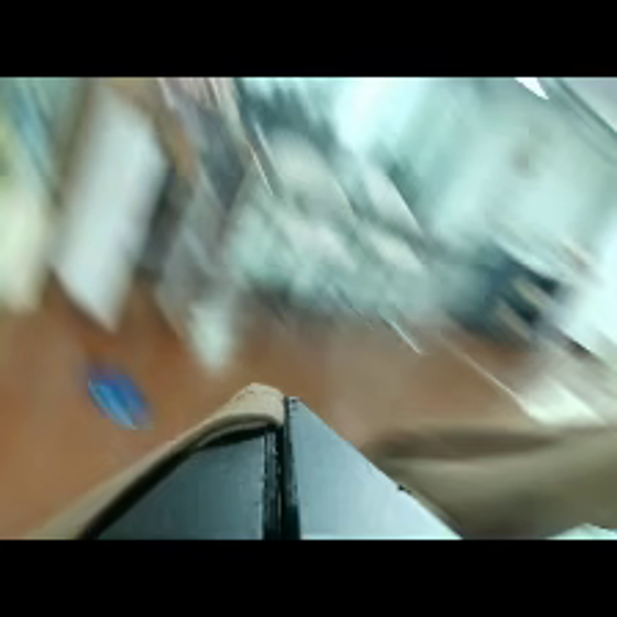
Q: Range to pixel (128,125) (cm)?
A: 155
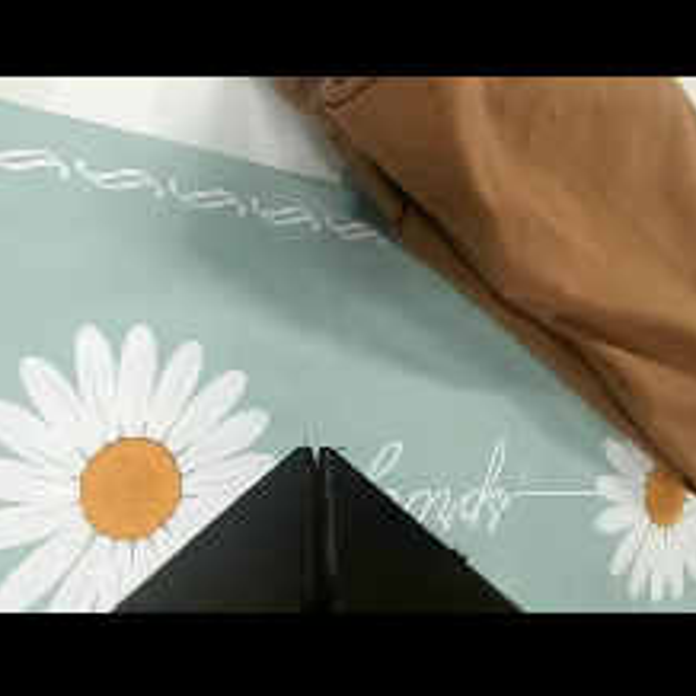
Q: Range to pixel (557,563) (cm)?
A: 40
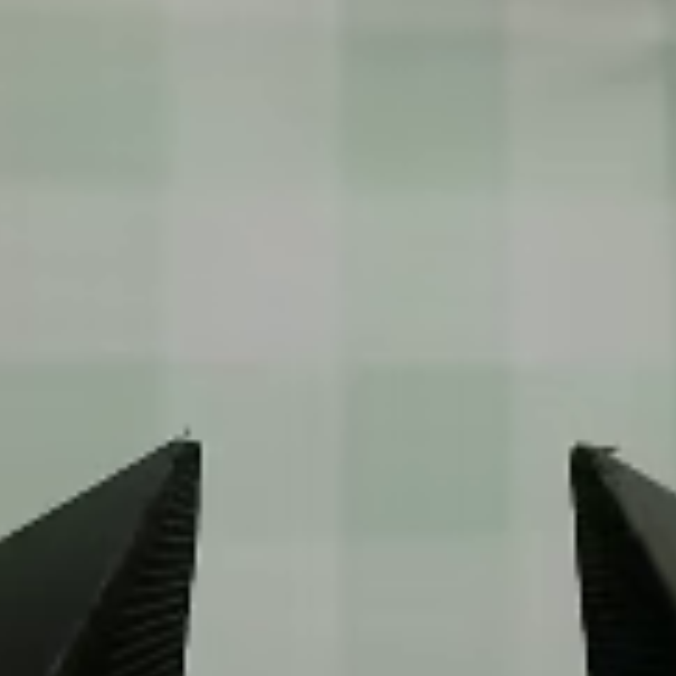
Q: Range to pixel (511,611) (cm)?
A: 30
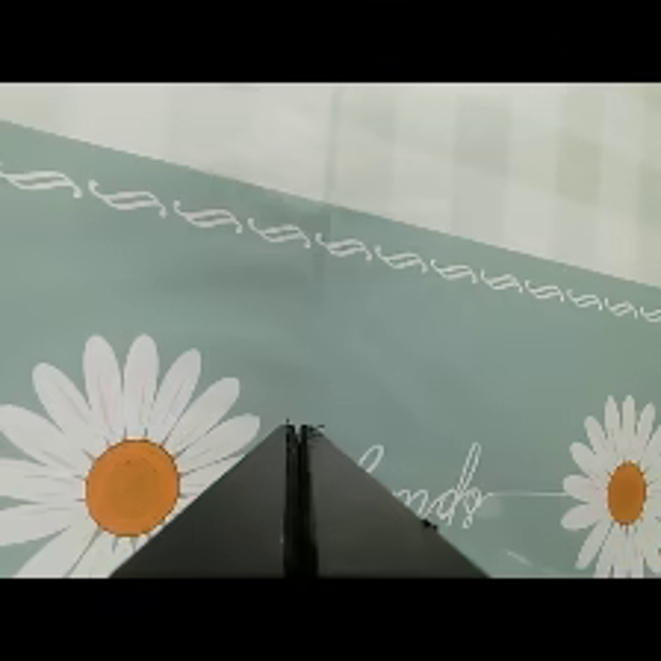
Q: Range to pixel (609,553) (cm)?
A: 43
